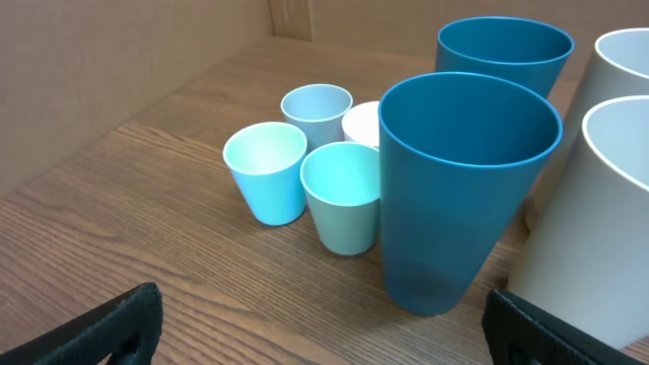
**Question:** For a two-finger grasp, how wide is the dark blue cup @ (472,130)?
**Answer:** 8.3 centimeters.

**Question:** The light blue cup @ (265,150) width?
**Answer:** 5.8 centimeters.

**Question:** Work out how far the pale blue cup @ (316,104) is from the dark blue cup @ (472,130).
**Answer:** 20.9 centimeters.

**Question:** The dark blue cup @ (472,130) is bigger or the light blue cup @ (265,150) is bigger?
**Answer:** The dark blue cup.

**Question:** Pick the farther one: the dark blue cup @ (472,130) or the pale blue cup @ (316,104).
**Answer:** The pale blue cup.

